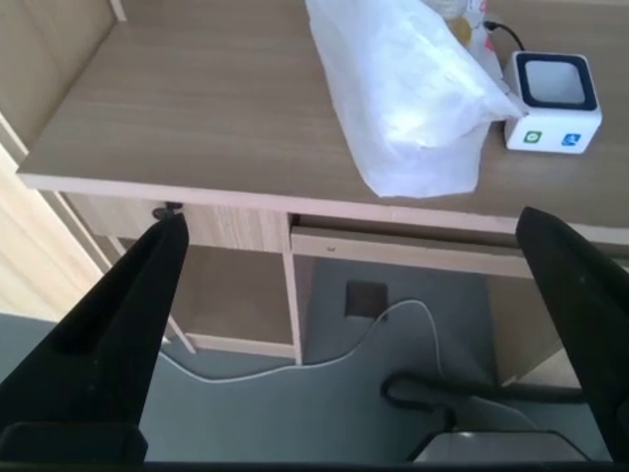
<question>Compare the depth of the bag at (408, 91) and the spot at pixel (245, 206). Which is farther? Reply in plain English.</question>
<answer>It's the spot at pixel (245, 206).</answer>
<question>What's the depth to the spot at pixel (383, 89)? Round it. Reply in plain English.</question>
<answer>Roughly 0.39 m from the viewpoint.</answer>
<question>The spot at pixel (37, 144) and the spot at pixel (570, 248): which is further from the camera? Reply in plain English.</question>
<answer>The spot at pixel (37, 144) is further away.</answer>
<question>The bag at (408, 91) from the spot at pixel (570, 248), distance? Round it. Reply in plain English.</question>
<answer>About 0.31 m, straight-line.</answer>
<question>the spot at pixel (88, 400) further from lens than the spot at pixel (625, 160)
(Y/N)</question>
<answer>N</answer>
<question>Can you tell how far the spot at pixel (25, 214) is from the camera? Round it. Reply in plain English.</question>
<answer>It's roughly 0.66 m from the lens.</answer>
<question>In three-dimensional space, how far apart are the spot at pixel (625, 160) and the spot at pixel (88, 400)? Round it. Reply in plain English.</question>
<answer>Roughly 0.63 m in a straight line.</answer>
